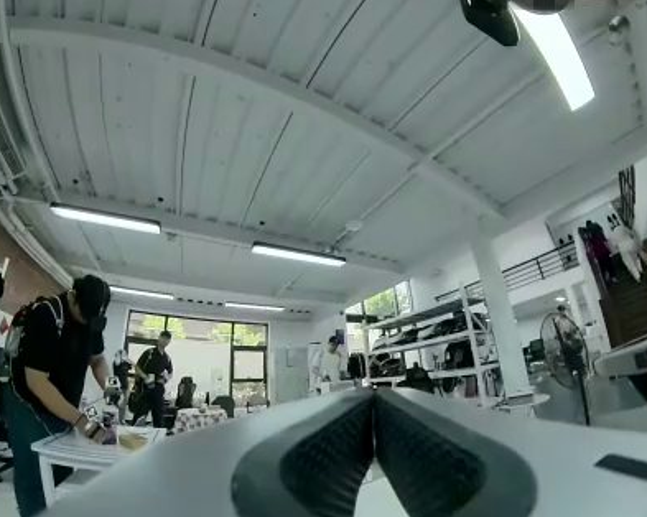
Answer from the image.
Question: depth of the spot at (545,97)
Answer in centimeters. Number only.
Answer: 127

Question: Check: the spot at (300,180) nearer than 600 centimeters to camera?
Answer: yep

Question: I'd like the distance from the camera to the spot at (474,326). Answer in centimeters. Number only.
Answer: 235

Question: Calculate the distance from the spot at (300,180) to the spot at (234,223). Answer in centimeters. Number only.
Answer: 105

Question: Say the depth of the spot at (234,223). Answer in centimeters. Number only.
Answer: 288

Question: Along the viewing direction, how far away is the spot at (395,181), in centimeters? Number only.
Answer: 232

